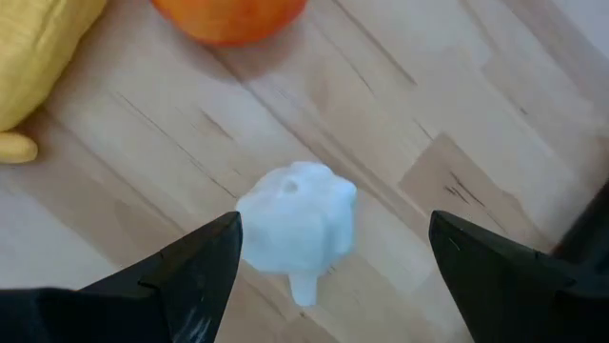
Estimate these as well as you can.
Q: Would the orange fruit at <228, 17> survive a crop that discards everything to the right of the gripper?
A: yes
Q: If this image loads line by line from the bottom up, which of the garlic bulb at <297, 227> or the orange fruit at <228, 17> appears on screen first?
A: the garlic bulb
